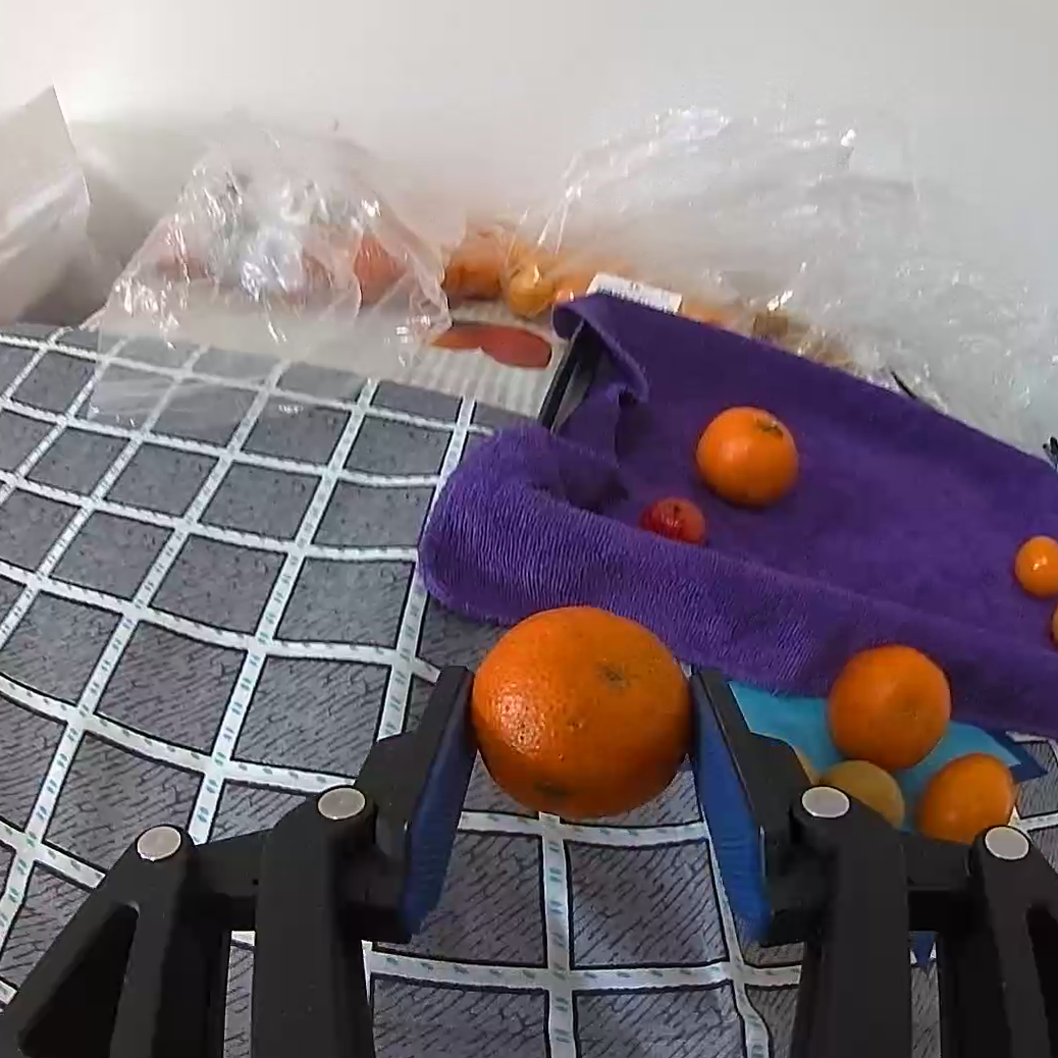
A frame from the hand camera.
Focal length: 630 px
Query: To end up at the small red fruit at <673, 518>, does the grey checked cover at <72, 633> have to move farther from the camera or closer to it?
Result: farther
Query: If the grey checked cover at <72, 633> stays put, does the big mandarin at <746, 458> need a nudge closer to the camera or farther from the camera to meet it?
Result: closer
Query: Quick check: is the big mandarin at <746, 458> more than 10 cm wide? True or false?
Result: false
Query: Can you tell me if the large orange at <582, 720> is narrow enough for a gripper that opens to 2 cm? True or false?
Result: false
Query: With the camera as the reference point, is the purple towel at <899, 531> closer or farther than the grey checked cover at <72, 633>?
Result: farther
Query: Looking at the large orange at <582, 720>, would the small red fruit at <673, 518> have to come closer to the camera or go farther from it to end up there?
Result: closer
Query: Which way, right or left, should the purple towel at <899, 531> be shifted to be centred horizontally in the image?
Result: left
